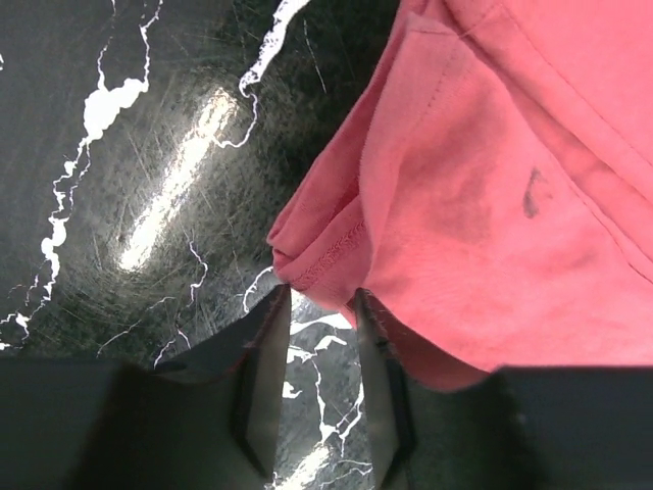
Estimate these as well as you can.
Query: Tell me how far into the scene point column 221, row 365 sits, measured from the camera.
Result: about 76 millimetres
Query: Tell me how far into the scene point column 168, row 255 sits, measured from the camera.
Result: about 158 millimetres
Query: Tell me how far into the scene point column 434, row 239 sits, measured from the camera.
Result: about 151 millimetres
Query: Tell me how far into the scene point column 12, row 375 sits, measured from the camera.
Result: about 33 millimetres
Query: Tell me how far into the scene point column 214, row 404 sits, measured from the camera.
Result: about 50 millimetres
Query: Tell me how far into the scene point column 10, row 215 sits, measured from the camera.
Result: about 148 millimetres
